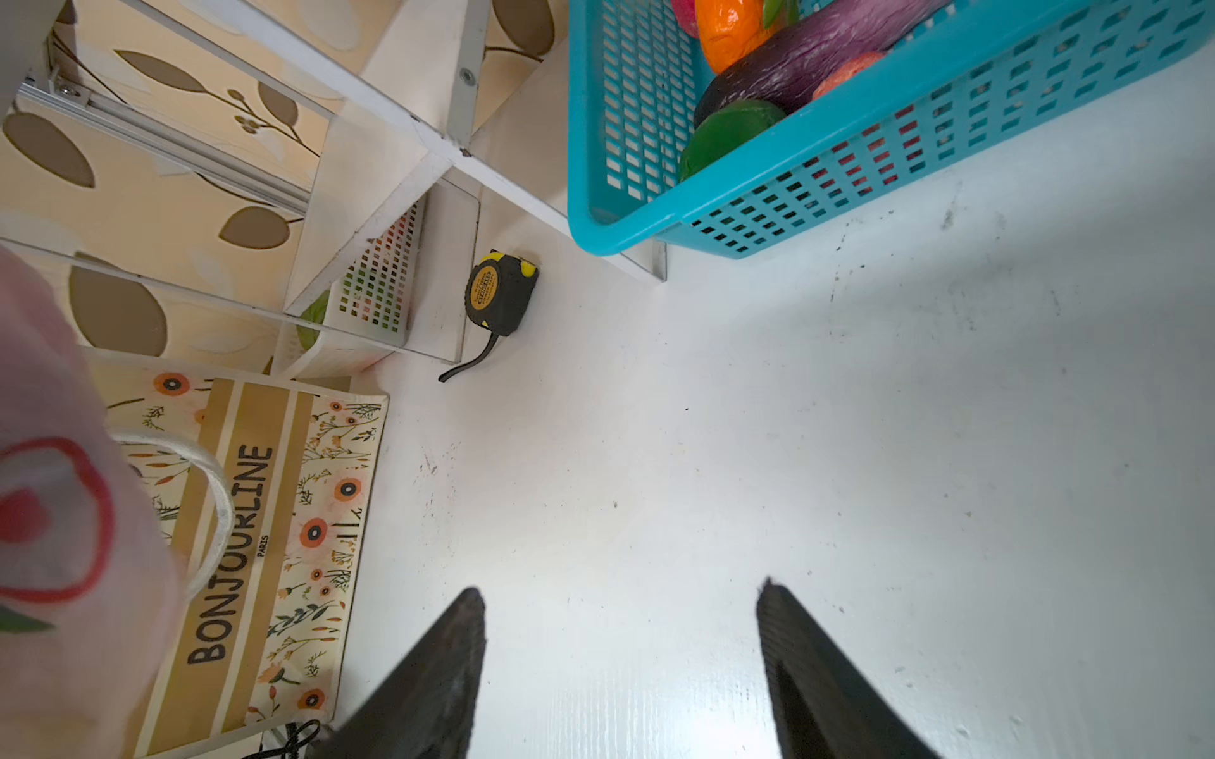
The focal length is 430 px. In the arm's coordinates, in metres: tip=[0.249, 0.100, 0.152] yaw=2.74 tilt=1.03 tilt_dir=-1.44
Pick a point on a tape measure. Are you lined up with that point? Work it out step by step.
Tape measure: at (500, 290)
Where the gripper would land if lowered straight down: (818, 573)
Gap right in the picture: about -0.235 m
Gap up in the picture: about 0.218 m
Picture right, in the arm's axes = (cos(yaw), sin(yaw)) = (cos(2.74), sin(2.74)) = (-0.920, 0.391)
Picture up, in the arm's axes = (-sin(yaw), cos(yaw)) = (-0.391, -0.920)
Move = gap right * picture right + gap up * picture up = -0.235 * (-0.920, 0.391) + 0.218 * (-0.391, -0.920) = (0.131, -0.292) m
Goal = tip + move = (0.249, 0.100) + (0.131, -0.292) = (0.380, -0.192) m
Distance to move = sqrt(0.131^2 + (-0.292)^2) = 0.320 m
Lined up (within 0.02 m)? 0.320 >= 0.02, so no
